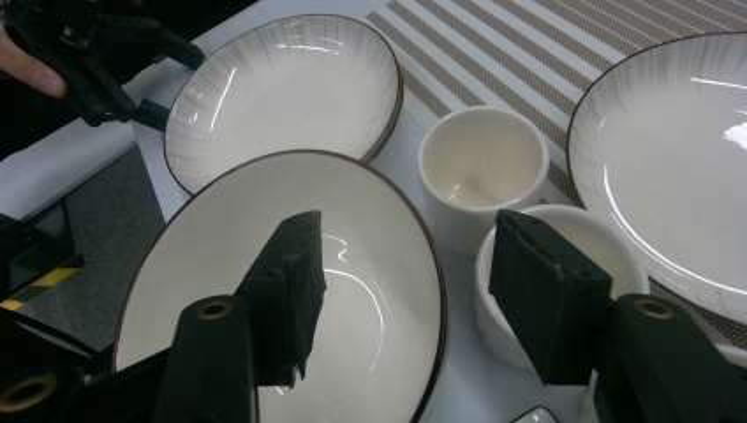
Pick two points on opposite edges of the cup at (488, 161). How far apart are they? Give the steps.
Physical span ≈ 6.5 cm
Endpoints: (430, 209), (533, 124)
Apparent span = √((533 - 430)² + (209 - 124)²) = 134 px
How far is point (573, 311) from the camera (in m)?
0.070
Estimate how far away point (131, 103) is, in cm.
29.9
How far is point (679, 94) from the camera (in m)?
0.242
